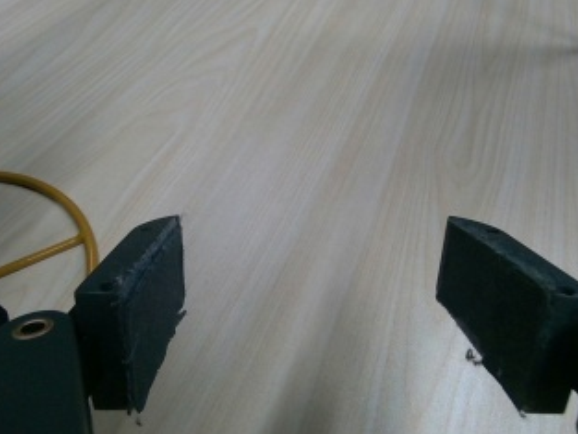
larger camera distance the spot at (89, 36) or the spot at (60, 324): The spot at (89, 36).
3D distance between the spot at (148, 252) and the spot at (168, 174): 14.1cm.
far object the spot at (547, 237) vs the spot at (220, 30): The spot at (220, 30).
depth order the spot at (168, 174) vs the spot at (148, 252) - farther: The spot at (168, 174).
